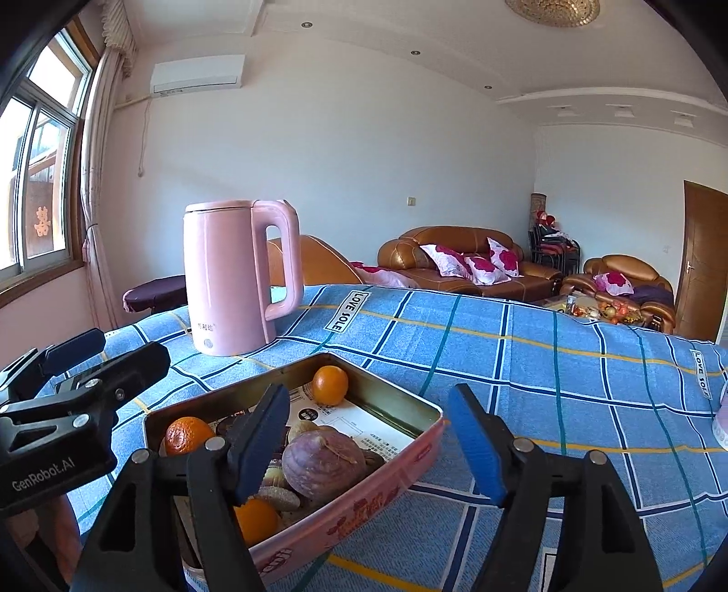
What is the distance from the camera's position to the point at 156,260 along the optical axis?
1.71m

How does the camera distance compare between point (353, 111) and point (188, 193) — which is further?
point (353, 111)

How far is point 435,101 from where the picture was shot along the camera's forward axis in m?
2.44

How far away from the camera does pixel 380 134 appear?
2301 millimetres

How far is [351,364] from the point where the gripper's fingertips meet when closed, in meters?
0.13

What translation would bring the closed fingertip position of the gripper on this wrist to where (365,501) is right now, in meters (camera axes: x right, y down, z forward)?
(-0.002, 0.071, 0.005)

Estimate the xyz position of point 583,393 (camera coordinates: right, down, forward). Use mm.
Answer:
(251, 93, 244)

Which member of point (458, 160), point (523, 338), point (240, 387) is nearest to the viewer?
point (240, 387)

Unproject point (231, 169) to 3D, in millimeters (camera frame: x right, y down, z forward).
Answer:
(-1077, -1141, 1814)

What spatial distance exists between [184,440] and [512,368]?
34.0cm

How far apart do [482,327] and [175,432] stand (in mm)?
371

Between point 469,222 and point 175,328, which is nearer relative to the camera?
point 175,328

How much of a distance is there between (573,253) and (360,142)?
10.101 ft

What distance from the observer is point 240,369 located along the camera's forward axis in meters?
0.32

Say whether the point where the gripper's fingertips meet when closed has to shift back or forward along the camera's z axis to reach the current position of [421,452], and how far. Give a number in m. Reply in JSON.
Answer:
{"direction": "forward", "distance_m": 0.038}

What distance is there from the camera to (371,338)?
0.38 m

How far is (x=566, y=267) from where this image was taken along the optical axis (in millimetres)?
2999

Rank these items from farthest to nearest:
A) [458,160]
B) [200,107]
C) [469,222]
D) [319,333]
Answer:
[469,222] → [458,160] → [200,107] → [319,333]

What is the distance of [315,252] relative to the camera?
4.041 feet

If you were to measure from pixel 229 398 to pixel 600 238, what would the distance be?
4.40m

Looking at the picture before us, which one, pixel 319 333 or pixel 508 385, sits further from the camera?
pixel 319 333

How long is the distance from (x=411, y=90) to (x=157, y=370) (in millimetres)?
3300

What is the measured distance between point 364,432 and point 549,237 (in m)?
3.98

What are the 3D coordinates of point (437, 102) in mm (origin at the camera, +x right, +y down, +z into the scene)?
(802, -2410, 2454)

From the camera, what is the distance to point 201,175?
1.71 meters

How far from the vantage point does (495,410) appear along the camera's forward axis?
0.814 ft

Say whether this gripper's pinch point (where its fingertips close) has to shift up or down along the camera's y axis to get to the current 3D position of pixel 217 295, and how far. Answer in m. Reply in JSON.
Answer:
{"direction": "up", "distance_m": 0.061}
